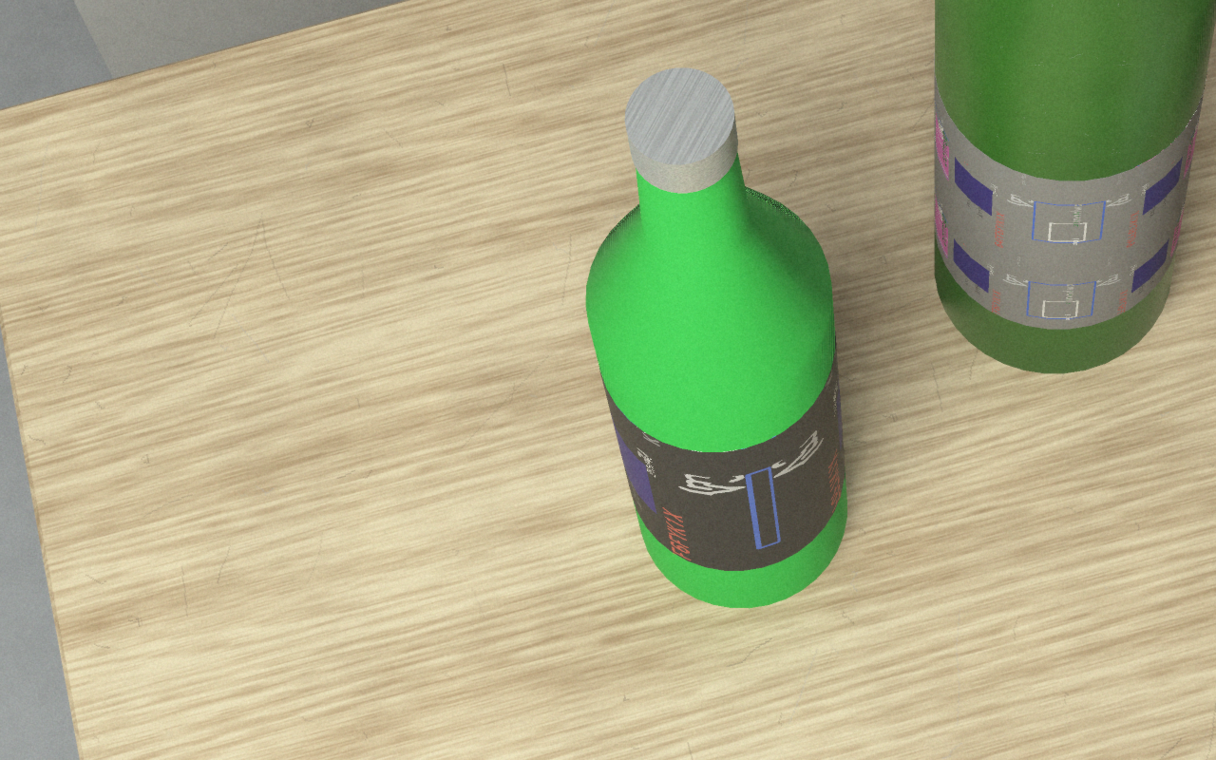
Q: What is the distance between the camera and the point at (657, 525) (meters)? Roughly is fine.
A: 1.03
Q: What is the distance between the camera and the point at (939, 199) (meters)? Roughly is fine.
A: 1.04
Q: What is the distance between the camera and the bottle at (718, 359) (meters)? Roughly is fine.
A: 0.89
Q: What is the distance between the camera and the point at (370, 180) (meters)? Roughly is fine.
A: 1.16
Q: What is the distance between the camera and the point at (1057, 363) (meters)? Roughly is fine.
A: 1.09
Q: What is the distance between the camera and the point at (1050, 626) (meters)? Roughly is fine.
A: 1.06
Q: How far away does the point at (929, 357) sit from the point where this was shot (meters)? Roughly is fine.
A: 1.11
